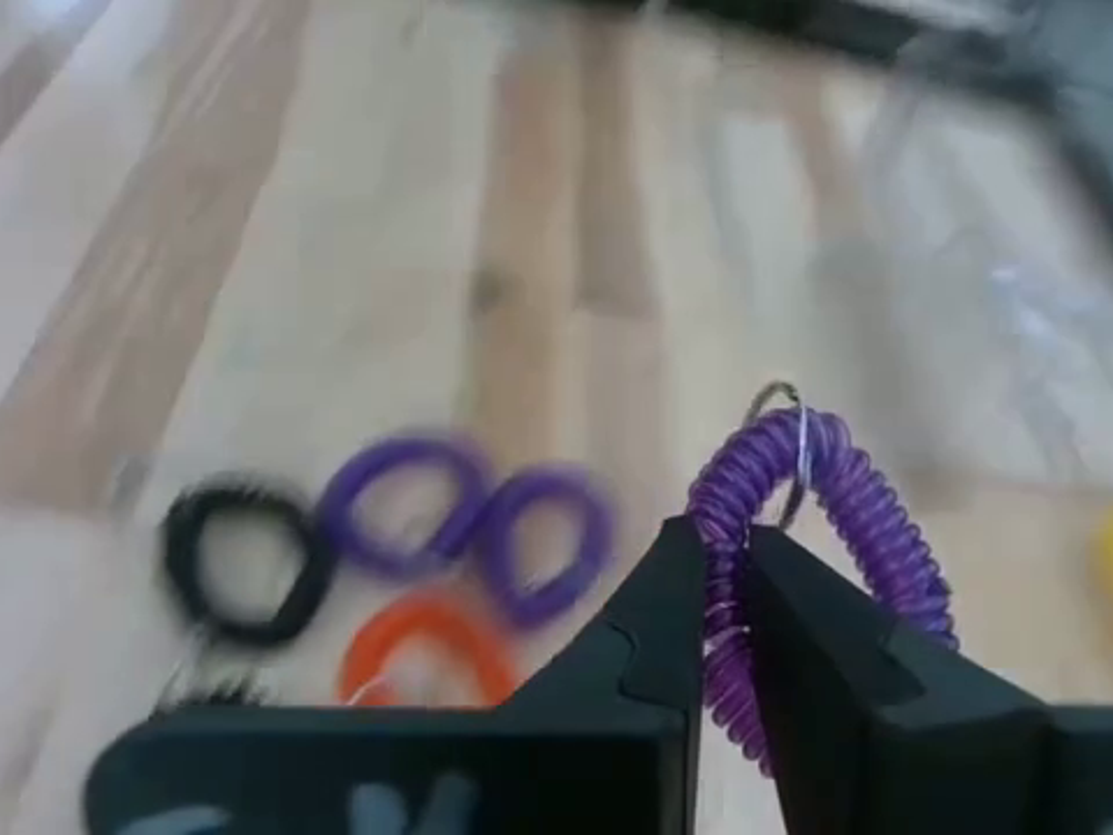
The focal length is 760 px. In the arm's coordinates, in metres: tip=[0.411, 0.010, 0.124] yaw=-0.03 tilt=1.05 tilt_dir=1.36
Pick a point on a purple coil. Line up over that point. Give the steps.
Purple coil: pixel (754, 460)
Going straight down, the gripper lands at: (546, 767)
Error right in the picture: about 0.003 m
Error up in the picture: about 0.011 m
Picture right, in the arm's axes = (cos(yaw), sin(yaw)) = (cos(-0.03), sin(-0.03)) = (1.000, -0.030)
Picture up, in the arm's axes = (-sin(yaw), cos(yaw)) = (0.030, 1.000)
Move = error right * picture right + error up * picture up = 0.003 * (1.000, -0.030) + 0.011 * (0.030, 1.000) = (0.003, 0.011) m
Goal = tip + move = (0.411, 0.010) + (0.003, 0.011) = (0.414, 0.021) m
Distance to move = sqrt(0.003^2 + 0.011^2) = 0.011 m
Lined up before moving (within 0.02 m)? 0.011 < 0.02, so yes
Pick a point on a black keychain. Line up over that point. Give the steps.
Black keychain: pixel (223, 499)
Going straight down, the gripper lands at: (546, 767)
Error right in the picture: about -0.102 m
Error up in the picture: about 0.063 m
Picture right, in the arm's axes = (cos(yaw), sin(yaw)) = (cos(-0.03), sin(-0.03)) = (1.000, -0.030)
Picture up, in the arm's axes = (-sin(yaw), cos(yaw)) = (0.030, 1.000)
Move = error right * picture right + error up * picture up = -0.102 * (1.000, -0.030) + 0.063 * (0.030, 1.000) = (-0.100, 0.066) m
Goal = tip + move = (0.411, 0.010) + (-0.100, 0.066) = (0.311, 0.076) m
Distance to move = sqrt((-0.100)^2 + 0.066^2) = 0.120 m
Lined up before moving (within 0.02 m)? 0.120 >= 0.02, so no
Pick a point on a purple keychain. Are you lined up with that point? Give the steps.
Purple keychain: pixel (488, 511)
Going straight down, the gripper lands at: (546, 767)
Error right in the picture: about -0.026 m
Error up in the picture: about 0.075 m
Picture right, in the arm's axes = (cos(yaw), sin(yaw)) = (cos(-0.03), sin(-0.03)) = (1.000, -0.030)
Picture up, in the arm's axes = (-sin(yaw), cos(yaw)) = (0.030, 1.000)
Move = error right * picture right + error up * picture up = -0.026 * (1.000, -0.030) + 0.075 * (0.030, 1.000) = (-0.024, 0.076) m
Goal = tip + move = (0.411, 0.010) + (-0.024, 0.076) = (0.387, 0.086) m
Distance to move = sqrt((-0.024)^2 + 0.076^2) = 0.080 m
Lined up (within 0.02 m)? 0.080 >= 0.02, so no
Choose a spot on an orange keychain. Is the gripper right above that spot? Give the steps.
Orange keychain: pixel (425, 615)
Going straight down, the gripper lands at: (546, 767)
Error right in the picture: about -0.039 m
Error up in the picture: about 0.038 m
Picture right, in the arm's axes = (cos(yaw), sin(yaw)) = (cos(-0.03), sin(-0.03)) = (1.000, -0.030)
Picture up, in the arm's axes = (-sin(yaw), cos(yaw)) = (0.030, 1.000)
Move = error right * picture right + error up * picture up = -0.039 * (1.000, -0.030) + 0.038 * (0.030, 1.000) = (-0.038, 0.039) m
Goal = tip + move = (0.411, 0.010) + (-0.038, 0.039) = (0.373, 0.049) m
Distance to move = sqrt((-0.038)^2 + 0.039^2) = 0.054 m
Lined up (within 0.02 m)? 0.054 >= 0.02, so no
